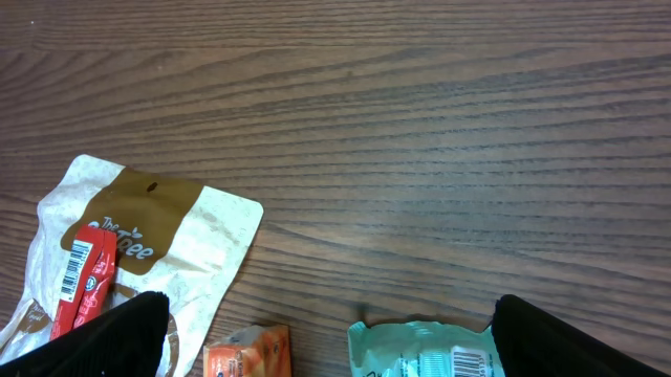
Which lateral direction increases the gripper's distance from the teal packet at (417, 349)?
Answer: left
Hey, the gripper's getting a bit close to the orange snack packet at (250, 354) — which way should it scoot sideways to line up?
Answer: left
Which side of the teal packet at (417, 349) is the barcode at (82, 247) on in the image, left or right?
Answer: left
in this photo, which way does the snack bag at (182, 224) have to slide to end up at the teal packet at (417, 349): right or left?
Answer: right
